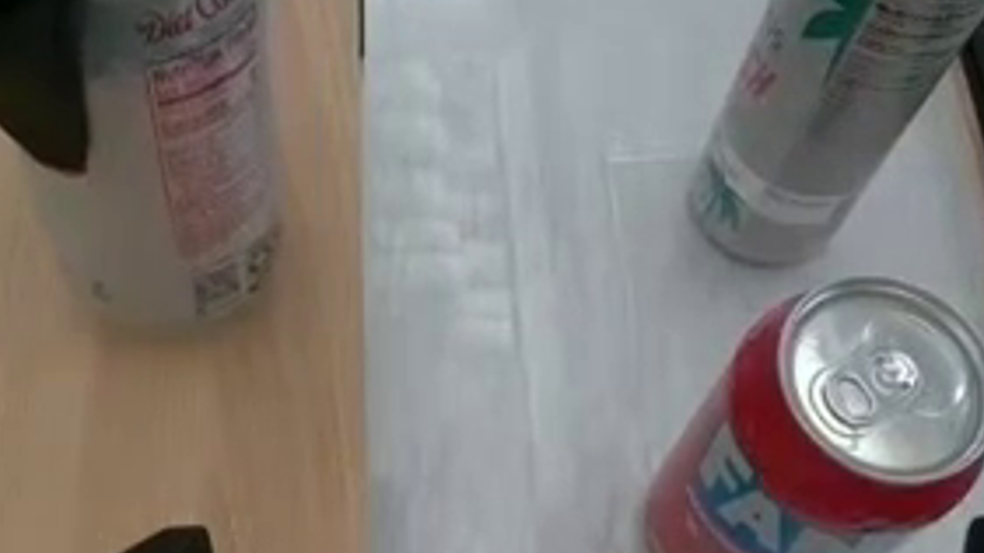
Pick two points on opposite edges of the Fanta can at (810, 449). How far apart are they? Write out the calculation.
Actual span ≈ 6.1 cm
Edges: (714, 389), (931, 524)
Span in pixels = √((931 - 714)² + (524 - 389)²) = 256 px
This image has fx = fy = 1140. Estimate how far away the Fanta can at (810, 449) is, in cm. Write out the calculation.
Distance = focal length × actual span / span in pixels = 1140 × 6.1 / 256 = 27.2 cm
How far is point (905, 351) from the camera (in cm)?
27.4
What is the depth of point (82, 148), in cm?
25.9
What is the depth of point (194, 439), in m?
0.328
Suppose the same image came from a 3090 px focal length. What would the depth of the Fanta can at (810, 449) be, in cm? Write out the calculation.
Distance = focal length × actual span / span in pixels = 3090 × 6.1 / 256 = 73.6 cm
